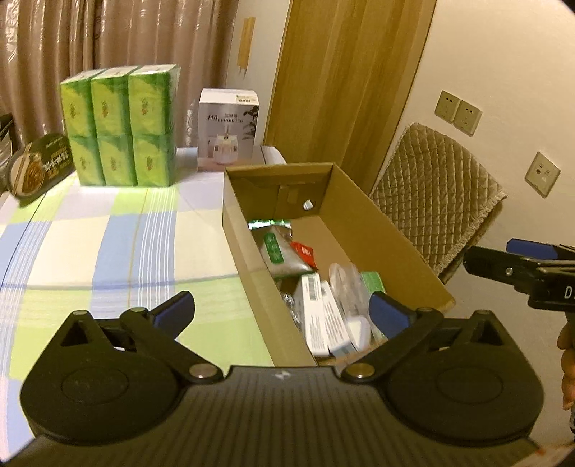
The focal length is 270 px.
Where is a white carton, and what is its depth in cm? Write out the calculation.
Location: (308, 302)
Edges: (300, 317), (324, 314)
Size in pixels = √((324 - 300)² + (317 - 314)²) = 24 px
Actual size ≈ 2.9 cm
Depth = focal length × actual size / size in pixels = 270 × 2.9 / 24 = 32.6 cm
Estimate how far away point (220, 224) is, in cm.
51.1
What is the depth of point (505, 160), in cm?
52.7
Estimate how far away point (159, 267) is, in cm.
40.8
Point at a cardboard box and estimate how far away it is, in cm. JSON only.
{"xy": [344, 227], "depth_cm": 50.1}
